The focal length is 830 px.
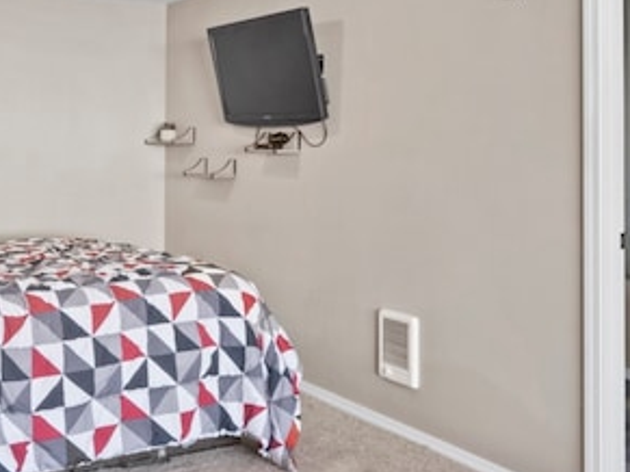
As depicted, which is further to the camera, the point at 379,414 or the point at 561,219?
the point at 379,414

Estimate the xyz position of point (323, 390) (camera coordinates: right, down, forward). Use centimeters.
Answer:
(4, 77, 416)

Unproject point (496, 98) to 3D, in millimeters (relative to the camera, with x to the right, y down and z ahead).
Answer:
(675, -517, 3210)

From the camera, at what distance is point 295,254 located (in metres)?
4.30

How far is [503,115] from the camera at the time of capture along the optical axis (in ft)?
10.5

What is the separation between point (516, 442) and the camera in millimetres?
3185

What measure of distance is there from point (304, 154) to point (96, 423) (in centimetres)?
185

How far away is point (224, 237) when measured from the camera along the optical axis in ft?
16.0

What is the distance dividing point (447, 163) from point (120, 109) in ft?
8.44

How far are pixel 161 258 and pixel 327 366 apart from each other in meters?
1.03

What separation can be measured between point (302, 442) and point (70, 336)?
1154 mm

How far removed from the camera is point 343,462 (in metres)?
3.33

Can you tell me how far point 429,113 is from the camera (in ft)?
11.5

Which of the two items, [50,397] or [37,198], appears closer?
[50,397]

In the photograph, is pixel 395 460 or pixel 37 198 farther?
pixel 37 198

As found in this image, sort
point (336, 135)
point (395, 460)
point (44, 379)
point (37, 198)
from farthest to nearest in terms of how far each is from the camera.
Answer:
point (37, 198)
point (336, 135)
point (395, 460)
point (44, 379)

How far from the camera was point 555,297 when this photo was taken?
3.04 m

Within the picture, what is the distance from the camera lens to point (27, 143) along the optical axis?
4879 millimetres

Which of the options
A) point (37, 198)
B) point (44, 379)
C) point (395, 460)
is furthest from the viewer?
point (37, 198)

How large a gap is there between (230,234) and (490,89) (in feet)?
6.66

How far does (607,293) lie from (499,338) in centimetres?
51

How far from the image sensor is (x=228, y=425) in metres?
3.15

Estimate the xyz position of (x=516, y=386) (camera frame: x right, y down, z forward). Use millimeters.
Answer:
(740, 559, 3193)
